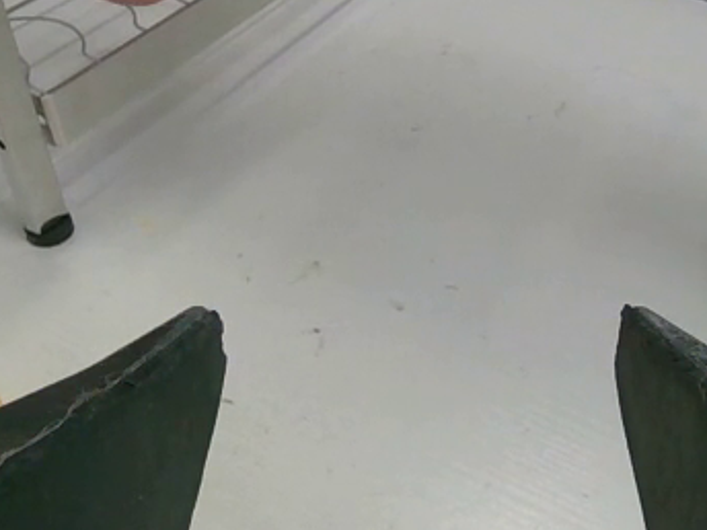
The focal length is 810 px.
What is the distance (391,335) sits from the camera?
38.9cm

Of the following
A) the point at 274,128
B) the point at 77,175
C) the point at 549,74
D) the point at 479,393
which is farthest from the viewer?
the point at 549,74

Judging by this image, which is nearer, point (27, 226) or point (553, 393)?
point (553, 393)

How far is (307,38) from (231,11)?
9.8 centimetres

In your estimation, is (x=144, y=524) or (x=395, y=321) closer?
(x=144, y=524)

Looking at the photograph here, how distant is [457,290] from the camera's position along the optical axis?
0.408 metres

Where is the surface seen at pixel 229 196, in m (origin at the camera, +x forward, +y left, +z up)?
(0.451, 0.068, 0.038)

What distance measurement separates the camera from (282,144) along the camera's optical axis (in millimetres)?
481

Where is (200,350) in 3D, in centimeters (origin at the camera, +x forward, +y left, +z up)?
(13.7, 2.5, -1.4)

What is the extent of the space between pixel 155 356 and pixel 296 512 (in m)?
0.228

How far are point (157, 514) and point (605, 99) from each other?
0.470 m

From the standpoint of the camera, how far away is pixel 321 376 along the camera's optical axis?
1.224 ft

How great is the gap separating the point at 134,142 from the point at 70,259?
0.093m

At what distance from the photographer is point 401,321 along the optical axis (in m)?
0.395

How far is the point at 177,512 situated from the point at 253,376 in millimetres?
248

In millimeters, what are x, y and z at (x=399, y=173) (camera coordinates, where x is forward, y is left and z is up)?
(466, -27, 53)

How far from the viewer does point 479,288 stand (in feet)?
1.344

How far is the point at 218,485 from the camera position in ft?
1.108

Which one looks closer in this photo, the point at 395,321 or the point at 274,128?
the point at 395,321

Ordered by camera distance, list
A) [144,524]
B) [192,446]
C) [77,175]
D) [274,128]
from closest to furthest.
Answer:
[144,524], [192,446], [77,175], [274,128]

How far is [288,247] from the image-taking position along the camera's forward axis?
426 mm

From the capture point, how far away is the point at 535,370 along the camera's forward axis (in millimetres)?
376

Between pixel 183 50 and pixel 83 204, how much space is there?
0.100 meters
